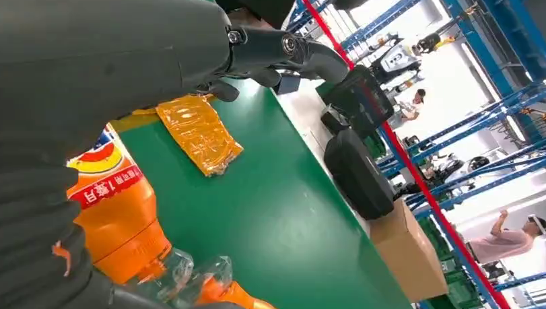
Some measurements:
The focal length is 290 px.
distance from camera to the spot at pixel (404, 262): 79.2 centimetres
nearest to cam (the spot at pixel (400, 255)|the spot at pixel (111, 229)): the spot at pixel (111, 229)
measured depth of the spot at pixel (215, 283): 25.9 centimetres
